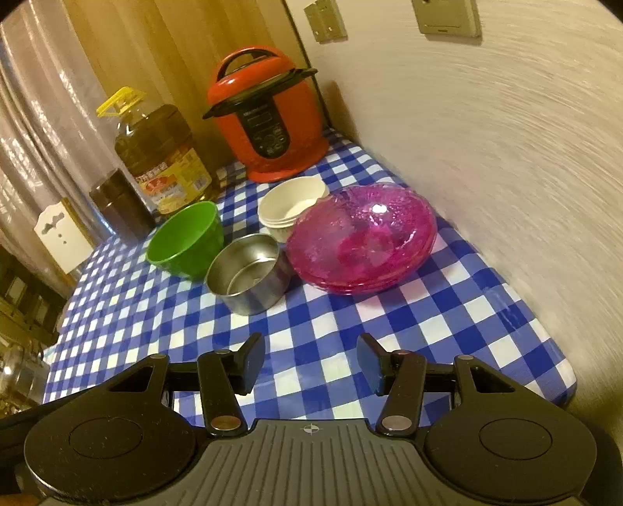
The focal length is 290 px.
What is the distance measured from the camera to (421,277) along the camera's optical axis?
1.067 feet

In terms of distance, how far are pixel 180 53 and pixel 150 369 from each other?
2.505ft

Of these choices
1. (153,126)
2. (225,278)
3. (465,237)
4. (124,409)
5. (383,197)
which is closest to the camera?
(124,409)

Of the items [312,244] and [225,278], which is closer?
[312,244]

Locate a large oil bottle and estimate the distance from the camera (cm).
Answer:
(162, 156), 52.0 cm

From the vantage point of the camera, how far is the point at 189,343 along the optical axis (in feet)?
1.251

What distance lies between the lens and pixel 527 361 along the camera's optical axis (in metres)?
0.212

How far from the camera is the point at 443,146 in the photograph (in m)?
0.300

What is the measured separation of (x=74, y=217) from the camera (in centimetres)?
118.1

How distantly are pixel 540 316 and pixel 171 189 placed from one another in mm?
678

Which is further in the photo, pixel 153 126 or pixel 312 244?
pixel 153 126

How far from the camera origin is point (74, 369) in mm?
425

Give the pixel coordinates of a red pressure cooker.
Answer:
(271,117)

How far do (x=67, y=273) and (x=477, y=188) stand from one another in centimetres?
200.7

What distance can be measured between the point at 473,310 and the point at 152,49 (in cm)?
83.7

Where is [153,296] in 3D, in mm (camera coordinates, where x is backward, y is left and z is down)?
(-492, 295, 51)

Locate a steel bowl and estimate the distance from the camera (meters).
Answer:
(249, 269), 0.441 meters

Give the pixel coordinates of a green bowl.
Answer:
(187, 241)

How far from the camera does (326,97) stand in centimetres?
66.3

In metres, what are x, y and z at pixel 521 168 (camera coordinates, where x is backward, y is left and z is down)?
(-0.191, -0.181, -0.087)

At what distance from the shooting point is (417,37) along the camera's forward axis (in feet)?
0.719

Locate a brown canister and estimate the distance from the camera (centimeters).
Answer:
(121, 202), 61.0 centimeters
